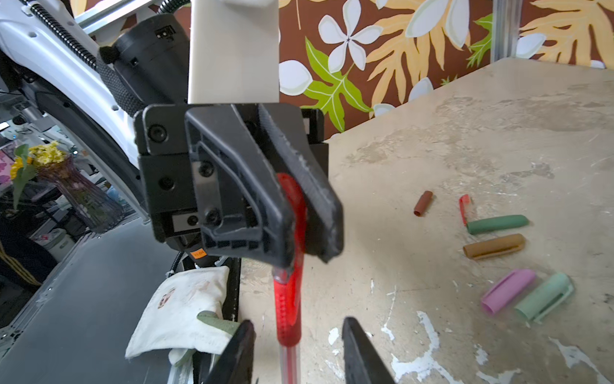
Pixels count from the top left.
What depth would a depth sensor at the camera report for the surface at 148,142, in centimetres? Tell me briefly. Close to 10.7cm.
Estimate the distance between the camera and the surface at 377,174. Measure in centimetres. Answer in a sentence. The surface at 377,174 sits about 46.8cm away.
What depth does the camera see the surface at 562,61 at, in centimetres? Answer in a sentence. Its depth is about 55.5cm.
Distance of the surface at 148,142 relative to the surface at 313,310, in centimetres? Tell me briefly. ~27.3cm
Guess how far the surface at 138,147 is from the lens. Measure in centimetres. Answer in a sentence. I'd say 11.4cm.
